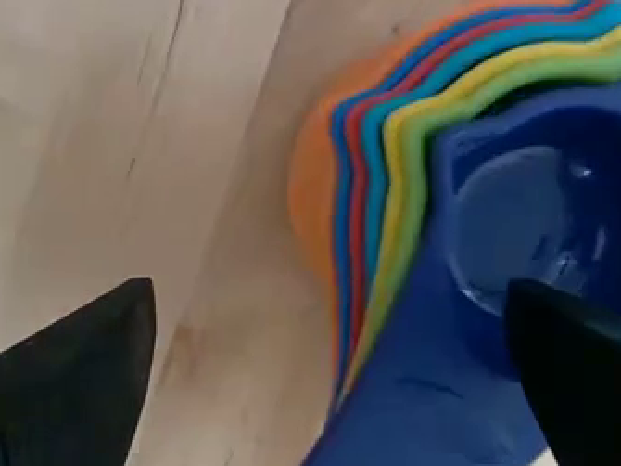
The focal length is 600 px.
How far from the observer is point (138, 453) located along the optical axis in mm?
169

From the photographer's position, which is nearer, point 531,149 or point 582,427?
point 582,427

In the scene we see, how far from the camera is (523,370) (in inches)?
4.11

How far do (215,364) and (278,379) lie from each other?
1.9 centimetres

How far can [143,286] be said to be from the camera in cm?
10.2

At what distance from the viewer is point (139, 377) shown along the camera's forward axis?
96 mm

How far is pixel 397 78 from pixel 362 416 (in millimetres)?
61

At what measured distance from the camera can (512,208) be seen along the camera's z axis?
0.117 m

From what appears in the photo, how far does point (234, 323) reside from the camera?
170 millimetres

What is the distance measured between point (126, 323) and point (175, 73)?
85 mm

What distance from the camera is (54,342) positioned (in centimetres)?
7.8

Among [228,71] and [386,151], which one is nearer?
[386,151]

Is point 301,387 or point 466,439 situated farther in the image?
point 301,387

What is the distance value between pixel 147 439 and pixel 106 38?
0.108 m

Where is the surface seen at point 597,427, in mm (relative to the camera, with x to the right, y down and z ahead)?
(39, 26, 86)

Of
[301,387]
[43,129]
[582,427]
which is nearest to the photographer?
[582,427]

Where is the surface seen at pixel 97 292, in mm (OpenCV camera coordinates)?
(-56, 16, 158)

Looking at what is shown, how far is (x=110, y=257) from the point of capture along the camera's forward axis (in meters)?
0.157

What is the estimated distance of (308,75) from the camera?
163 mm

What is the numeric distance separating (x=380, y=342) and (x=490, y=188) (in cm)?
3.6

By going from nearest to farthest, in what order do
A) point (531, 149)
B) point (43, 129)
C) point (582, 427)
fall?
point (582, 427)
point (531, 149)
point (43, 129)

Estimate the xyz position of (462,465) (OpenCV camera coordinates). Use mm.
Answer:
(27, 41, 110)
